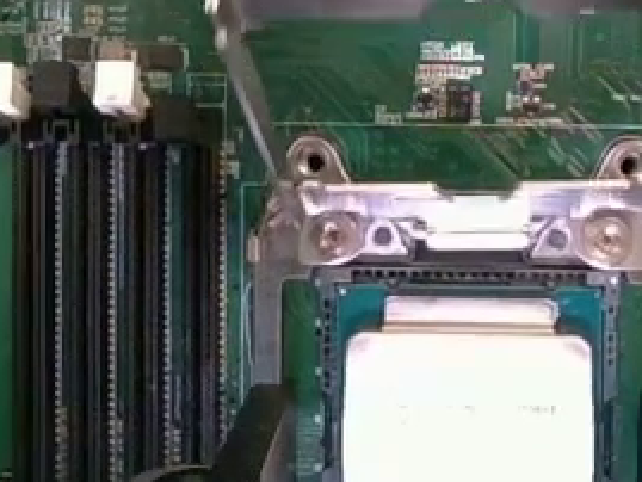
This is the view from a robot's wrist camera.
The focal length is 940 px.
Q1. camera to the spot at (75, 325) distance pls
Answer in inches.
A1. 6.9 in

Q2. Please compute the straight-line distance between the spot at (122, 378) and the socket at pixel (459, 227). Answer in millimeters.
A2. 66 mm

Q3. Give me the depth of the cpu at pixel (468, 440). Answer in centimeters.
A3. 16.1 cm

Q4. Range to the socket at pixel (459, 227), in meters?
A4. 0.159 m

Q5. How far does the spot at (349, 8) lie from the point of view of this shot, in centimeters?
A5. 16.3 cm

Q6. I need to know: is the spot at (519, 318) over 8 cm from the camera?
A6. Yes

